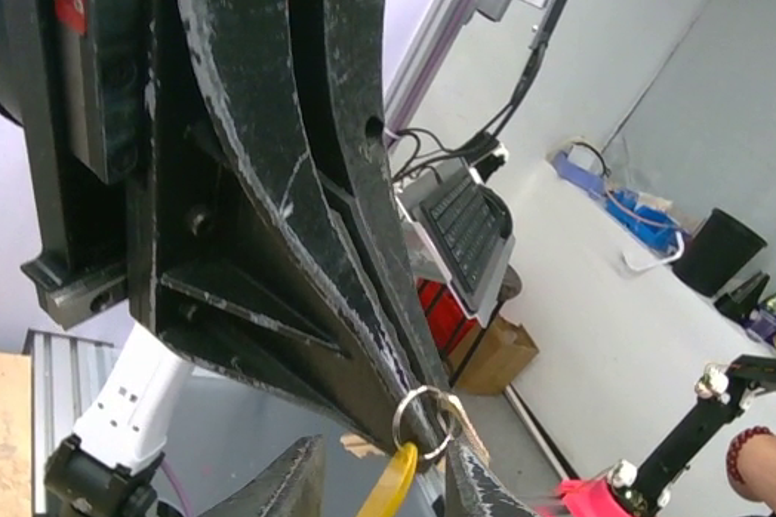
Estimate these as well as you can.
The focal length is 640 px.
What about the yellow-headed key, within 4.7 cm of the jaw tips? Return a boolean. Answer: True
